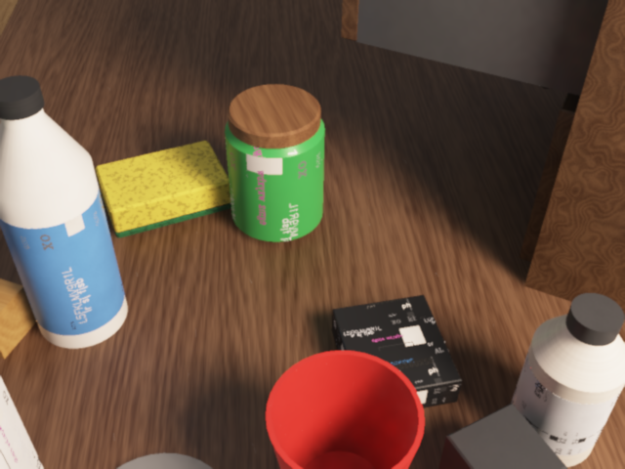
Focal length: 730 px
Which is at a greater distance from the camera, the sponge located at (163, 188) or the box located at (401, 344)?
The sponge.
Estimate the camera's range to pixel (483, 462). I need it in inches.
17.1 inches.
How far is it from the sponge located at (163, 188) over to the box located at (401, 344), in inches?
10.2 inches.
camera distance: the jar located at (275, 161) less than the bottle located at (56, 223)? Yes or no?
No.
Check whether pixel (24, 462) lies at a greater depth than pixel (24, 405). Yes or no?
No.
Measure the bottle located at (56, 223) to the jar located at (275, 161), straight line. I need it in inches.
7.0 inches.
